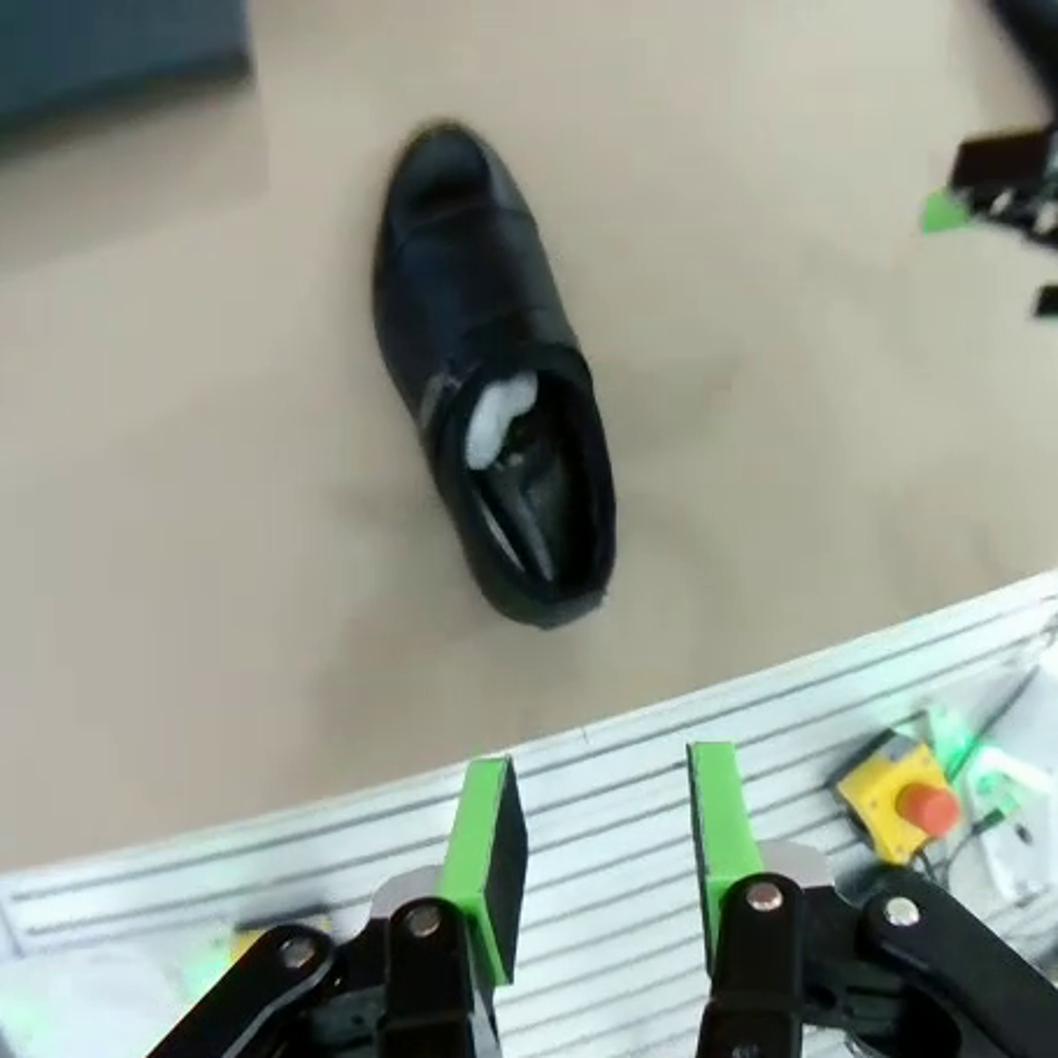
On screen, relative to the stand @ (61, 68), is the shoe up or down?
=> Down.
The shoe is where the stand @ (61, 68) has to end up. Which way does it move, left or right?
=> Right.
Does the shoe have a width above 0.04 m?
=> Yes.
